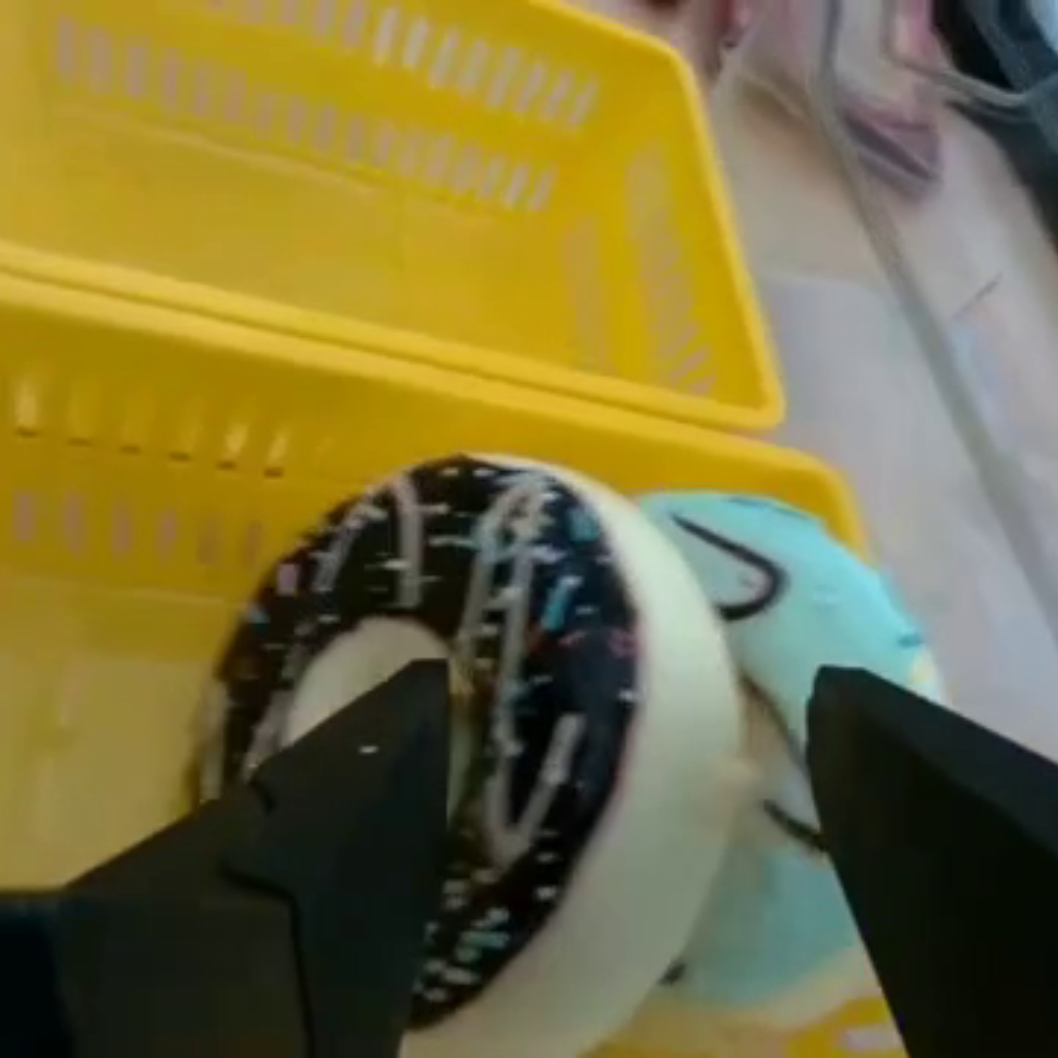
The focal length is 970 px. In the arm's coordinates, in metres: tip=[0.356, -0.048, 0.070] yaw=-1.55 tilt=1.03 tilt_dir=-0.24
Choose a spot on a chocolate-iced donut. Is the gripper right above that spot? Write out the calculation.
Chocolate-iced donut: pixel (474, 739)
Spot straight below the gripper: (628, 702)
Offset right in the picture ≈ -0.017 m
Offset up in the picture ≈ -0.006 m
Picture right, in the arm's axes = (cos(yaw), sin(yaw)) = (cos(-1.55), sin(-1.55)) = (0.021, -1.000)
Picture up, in the arm's axes = (-sin(yaw), cos(yaw)) = (1.000, 0.021)
Move = offset right × picture right + offset up × picture up = -0.017 × (0.021, -1.000) + (-0.006) × (1.000, 0.021) = (-0.006, 0.017) m
Goal = tip + move = (0.356, -0.048) + (-0.006, 0.017) = (0.350, -0.031) m
Distance to move = √((-0.006)² + 0.017²) = 0.018 m
Lined up (within 0.02 m)? 0.018 < 0.02, so yes
